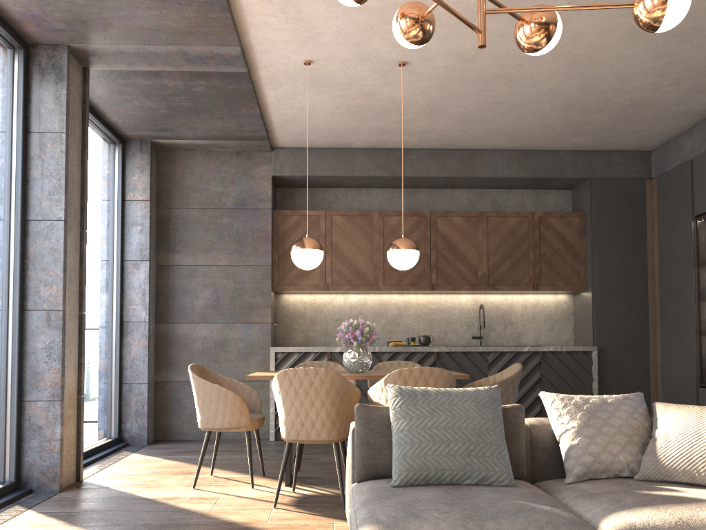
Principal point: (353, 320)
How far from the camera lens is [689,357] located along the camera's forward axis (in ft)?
19.2

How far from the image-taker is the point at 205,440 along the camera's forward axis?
4.16 metres

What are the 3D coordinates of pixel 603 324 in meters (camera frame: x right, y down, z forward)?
(2.65, 0.03, 6.44)

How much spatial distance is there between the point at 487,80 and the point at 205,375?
317cm

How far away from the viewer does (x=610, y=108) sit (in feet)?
17.7

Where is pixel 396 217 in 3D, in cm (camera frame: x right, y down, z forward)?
(47, -112, 658)

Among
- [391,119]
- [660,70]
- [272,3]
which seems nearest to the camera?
[272,3]

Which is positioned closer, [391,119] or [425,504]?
[425,504]

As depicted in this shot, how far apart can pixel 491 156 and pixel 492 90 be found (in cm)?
154

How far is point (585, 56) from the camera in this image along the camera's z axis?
4418 mm

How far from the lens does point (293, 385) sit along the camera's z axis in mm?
3574

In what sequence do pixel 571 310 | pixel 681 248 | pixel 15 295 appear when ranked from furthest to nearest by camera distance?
pixel 571 310
pixel 681 248
pixel 15 295

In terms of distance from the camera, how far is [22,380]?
4022 mm

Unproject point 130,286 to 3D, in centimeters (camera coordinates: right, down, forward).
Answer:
(-218, -34, 597)

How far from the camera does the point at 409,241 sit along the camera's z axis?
14.4 ft

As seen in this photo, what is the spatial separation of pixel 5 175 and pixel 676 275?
590cm

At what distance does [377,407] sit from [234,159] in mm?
4380

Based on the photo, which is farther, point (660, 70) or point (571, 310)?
point (571, 310)

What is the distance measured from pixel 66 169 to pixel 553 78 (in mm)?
3676

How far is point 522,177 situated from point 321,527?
4.65m

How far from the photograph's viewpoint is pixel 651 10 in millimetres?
2138

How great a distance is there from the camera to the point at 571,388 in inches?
249

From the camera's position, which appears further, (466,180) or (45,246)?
(466,180)
